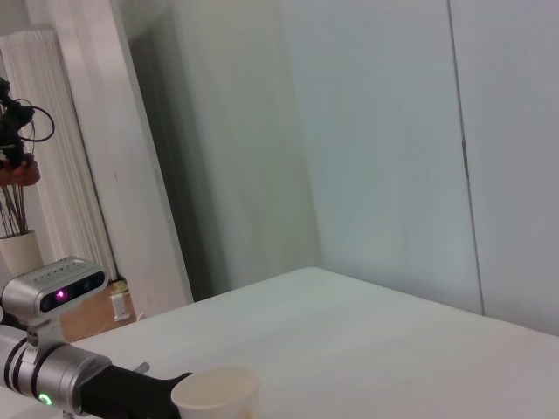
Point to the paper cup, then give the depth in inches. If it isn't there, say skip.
(218, 393), 17.9 in

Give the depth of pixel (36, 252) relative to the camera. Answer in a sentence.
Pixel (36, 252) sits 163.7 in from the camera.

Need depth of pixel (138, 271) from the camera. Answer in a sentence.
The range from the camera to pixel (138, 271) is 100.5 in.

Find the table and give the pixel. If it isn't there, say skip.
(349, 323)

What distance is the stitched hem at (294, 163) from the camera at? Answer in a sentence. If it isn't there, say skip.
skip

